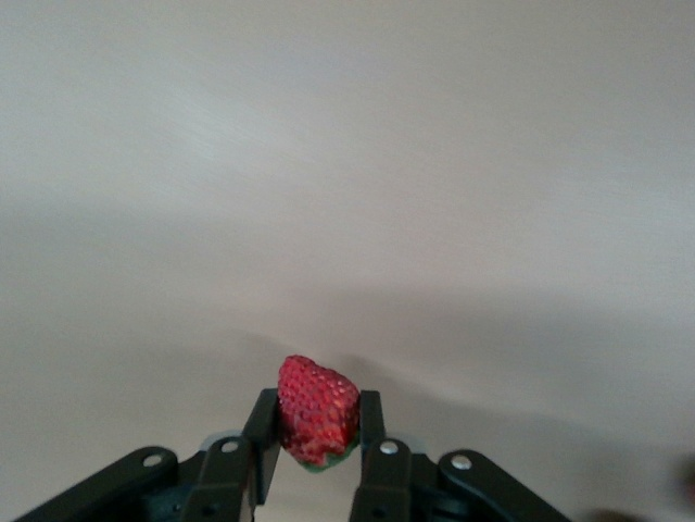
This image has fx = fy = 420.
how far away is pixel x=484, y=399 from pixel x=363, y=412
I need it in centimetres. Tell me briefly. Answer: Close to 8.0 cm.
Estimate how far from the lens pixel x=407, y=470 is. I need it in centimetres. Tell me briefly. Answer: The depth is 10.8 cm.
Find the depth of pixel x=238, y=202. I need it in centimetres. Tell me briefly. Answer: The camera is 19.5 cm from pixel x=238, y=202.
